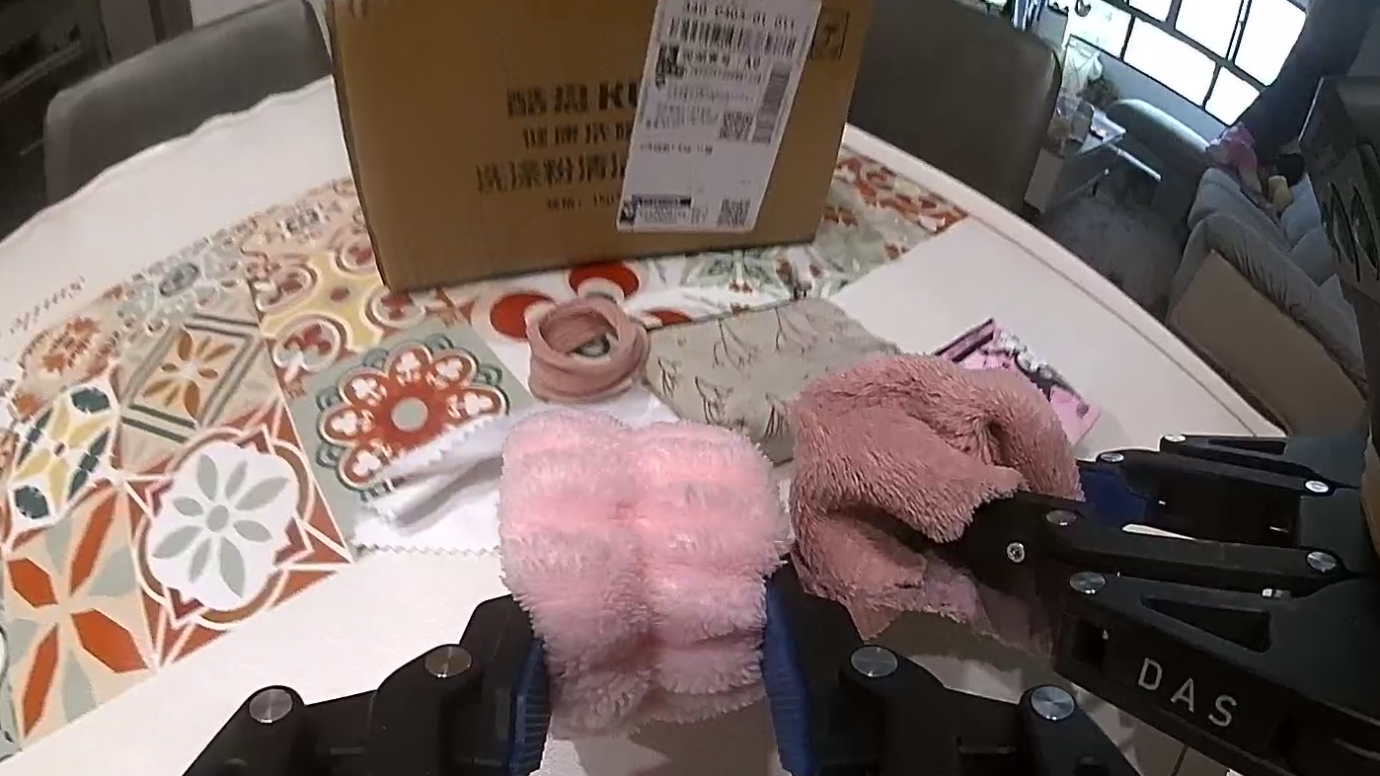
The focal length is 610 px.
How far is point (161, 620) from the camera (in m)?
0.15
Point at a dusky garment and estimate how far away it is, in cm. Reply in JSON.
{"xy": [734, 371], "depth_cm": 22.6}
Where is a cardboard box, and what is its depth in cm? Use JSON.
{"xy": [488, 68], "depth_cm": 20.3}
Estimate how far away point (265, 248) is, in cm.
30.0
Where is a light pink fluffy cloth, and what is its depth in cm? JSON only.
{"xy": [642, 541], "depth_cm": 9.7}
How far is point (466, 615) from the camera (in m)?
0.17
